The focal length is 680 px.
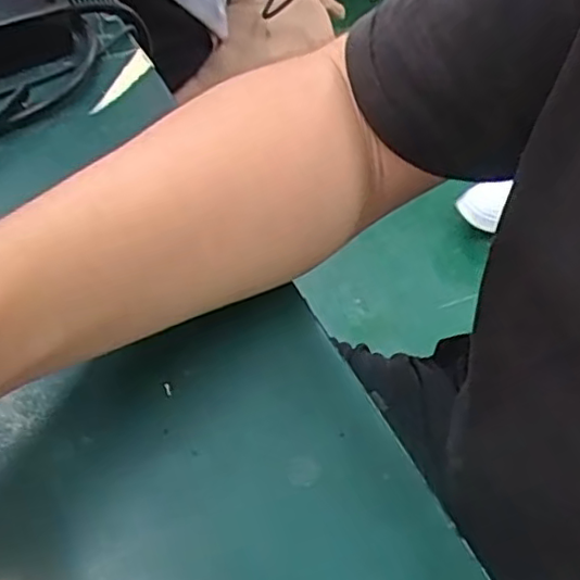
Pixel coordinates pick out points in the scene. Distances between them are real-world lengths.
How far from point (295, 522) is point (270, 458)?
2.9 centimetres

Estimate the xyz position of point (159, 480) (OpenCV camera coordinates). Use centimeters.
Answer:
(-5.1, 7.5, 25.8)

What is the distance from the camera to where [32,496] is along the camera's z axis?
24.4 cm

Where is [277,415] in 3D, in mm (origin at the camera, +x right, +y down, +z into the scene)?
(-5, 53, 280)

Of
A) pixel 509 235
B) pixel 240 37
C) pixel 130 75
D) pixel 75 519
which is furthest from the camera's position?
pixel 240 37

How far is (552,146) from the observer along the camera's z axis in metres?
0.271

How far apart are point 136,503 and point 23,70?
27.4 centimetres

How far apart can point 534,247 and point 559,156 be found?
1.58 inches

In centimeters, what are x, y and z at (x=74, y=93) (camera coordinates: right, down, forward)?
(-12.2, -10.9, 39.4)

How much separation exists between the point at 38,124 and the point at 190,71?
463mm

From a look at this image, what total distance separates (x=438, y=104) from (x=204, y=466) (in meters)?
0.178

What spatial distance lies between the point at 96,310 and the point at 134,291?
0.69 inches

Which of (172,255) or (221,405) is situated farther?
(221,405)

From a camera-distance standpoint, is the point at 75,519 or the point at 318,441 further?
the point at 318,441

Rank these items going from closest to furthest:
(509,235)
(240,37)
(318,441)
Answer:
(318,441)
(509,235)
(240,37)

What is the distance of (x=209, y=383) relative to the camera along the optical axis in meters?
0.285

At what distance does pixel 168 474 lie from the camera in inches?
10.21

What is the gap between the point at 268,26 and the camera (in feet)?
2.942

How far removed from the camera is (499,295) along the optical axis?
12.53 inches

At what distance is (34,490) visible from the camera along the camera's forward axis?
0.246 m

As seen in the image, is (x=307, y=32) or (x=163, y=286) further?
(x=307, y=32)

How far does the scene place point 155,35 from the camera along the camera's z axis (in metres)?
0.752

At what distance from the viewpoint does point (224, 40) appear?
0.863 meters
